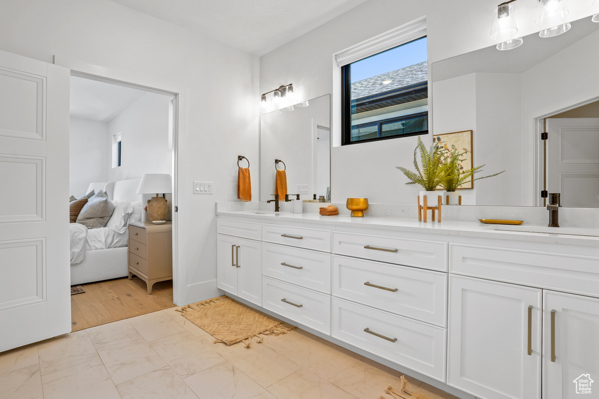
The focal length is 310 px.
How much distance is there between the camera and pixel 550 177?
1.60 metres

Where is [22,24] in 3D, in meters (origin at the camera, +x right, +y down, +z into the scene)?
(-1.79, -1.13, 2.02)

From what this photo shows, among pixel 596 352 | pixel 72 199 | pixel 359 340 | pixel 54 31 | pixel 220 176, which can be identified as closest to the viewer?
pixel 596 352

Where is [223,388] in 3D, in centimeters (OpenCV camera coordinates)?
(-39, 96, 159)

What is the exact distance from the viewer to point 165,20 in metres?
2.65

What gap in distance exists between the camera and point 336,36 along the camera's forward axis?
2.62 meters

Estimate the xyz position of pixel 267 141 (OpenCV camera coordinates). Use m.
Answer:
(-0.33, -0.60, 3.22)

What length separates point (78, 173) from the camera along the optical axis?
20.3ft

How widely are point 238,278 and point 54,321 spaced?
1265 millimetres

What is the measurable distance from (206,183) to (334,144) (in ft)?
4.07

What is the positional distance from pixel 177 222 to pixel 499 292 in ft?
7.89

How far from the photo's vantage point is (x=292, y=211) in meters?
2.97

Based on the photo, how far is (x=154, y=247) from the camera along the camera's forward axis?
3.12m

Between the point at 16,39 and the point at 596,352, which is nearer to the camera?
the point at 596,352

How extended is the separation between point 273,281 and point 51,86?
199cm

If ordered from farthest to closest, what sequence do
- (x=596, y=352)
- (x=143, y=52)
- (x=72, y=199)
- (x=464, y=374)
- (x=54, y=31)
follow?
1. (x=72, y=199)
2. (x=143, y=52)
3. (x=54, y=31)
4. (x=464, y=374)
5. (x=596, y=352)

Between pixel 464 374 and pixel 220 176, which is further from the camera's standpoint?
pixel 220 176

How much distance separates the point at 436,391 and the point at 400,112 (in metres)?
1.74

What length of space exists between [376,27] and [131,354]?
2792 mm

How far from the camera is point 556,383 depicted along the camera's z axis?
118 centimetres

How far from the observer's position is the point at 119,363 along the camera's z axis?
1820 mm

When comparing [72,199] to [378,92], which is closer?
[378,92]

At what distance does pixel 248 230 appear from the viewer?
2.56m
